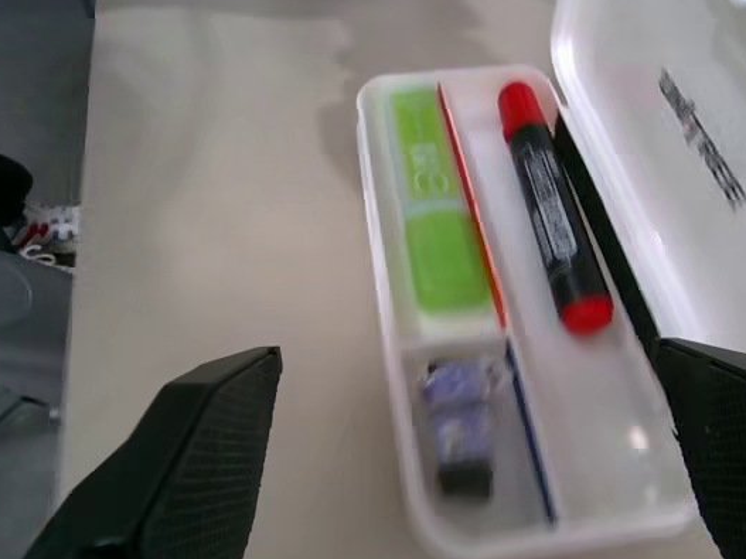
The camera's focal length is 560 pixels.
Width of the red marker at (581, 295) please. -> Around 1.6 centimetres
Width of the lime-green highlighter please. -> Around 2.2 centimetres
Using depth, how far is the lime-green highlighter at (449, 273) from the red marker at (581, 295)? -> Around 4.3 centimetres
